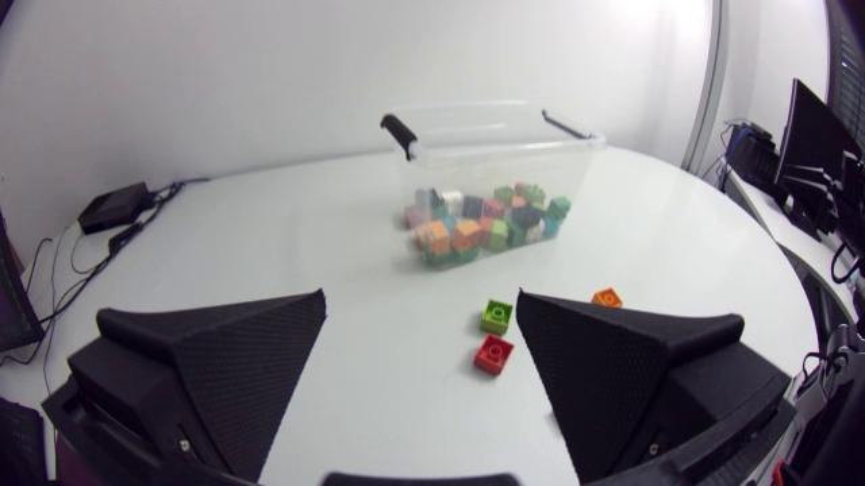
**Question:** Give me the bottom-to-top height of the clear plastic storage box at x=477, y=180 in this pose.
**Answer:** 7.2 inches.

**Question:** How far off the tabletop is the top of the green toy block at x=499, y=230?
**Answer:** 2.4 inches.

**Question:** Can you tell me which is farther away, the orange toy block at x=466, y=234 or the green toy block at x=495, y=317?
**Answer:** The orange toy block.

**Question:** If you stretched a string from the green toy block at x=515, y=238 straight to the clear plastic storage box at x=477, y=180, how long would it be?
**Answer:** 5.6 inches.

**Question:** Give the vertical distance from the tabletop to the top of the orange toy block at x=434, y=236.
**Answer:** 3.1 inches.

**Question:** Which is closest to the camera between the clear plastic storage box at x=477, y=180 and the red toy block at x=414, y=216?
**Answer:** The clear plastic storage box.

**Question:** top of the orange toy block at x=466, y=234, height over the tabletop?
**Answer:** 2.9 inches.

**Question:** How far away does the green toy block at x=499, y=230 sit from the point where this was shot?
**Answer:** 15.8 inches.

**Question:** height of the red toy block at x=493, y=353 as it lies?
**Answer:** 0.9 inches.

